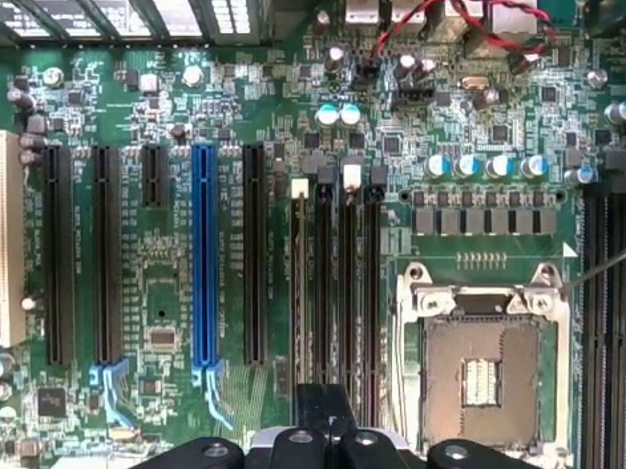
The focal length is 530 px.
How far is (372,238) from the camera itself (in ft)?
0.717

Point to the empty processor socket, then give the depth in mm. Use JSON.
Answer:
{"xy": [483, 379], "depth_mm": 225}

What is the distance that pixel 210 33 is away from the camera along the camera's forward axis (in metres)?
0.206

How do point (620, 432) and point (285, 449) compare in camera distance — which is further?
point (620, 432)

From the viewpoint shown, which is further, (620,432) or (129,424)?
(620,432)

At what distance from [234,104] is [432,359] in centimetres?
13.6

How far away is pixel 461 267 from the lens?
22.5 cm

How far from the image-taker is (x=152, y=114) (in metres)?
0.216

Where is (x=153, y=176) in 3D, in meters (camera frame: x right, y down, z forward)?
(-0.064, -0.024, 0.208)

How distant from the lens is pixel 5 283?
197 millimetres

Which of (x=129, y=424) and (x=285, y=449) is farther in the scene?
(x=129, y=424)

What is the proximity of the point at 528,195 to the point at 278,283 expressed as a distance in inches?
4.42

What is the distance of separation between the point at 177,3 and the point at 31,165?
8.8 centimetres

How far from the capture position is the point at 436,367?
0.731 feet

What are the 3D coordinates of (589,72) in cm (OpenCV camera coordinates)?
(11.7, -6.9, 23.0)

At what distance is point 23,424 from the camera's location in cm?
21.2

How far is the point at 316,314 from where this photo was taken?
0.717 feet

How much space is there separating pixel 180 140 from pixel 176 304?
69 millimetres
